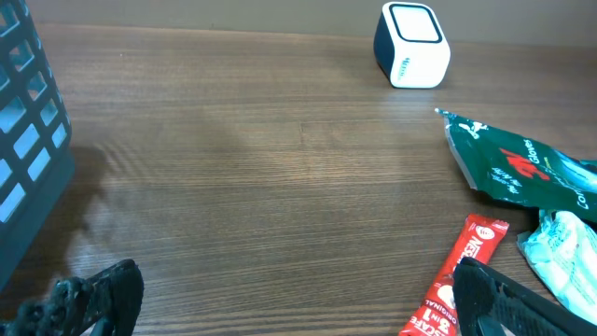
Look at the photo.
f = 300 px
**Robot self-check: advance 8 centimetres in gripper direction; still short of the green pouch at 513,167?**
Yes

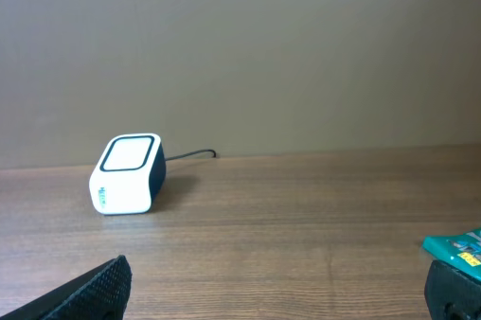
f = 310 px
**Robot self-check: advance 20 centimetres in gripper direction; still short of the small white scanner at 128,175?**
Yes

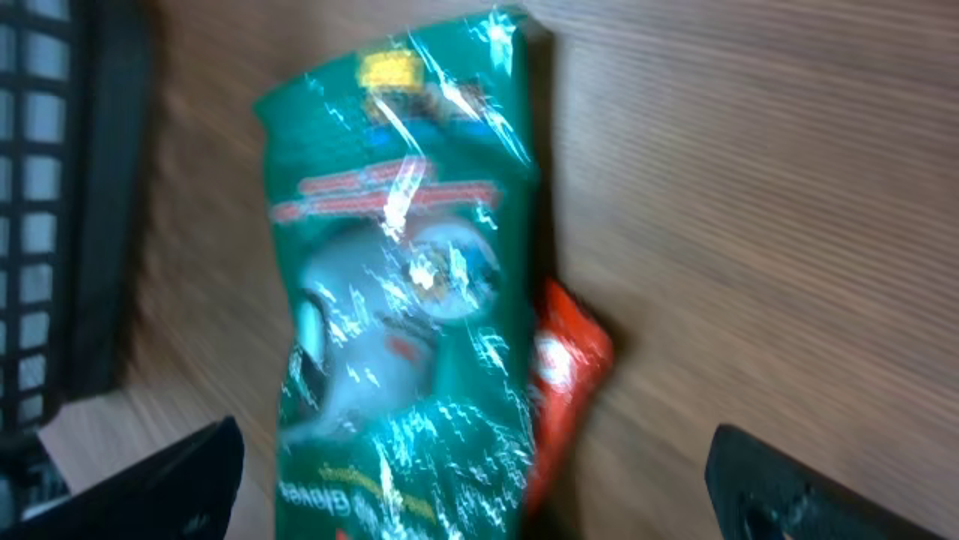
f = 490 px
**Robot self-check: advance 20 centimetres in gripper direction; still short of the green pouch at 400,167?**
No

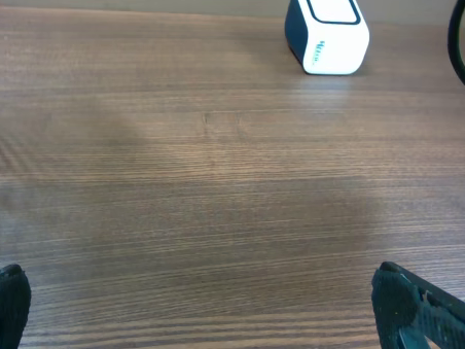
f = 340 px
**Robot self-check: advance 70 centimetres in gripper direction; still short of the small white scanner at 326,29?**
No

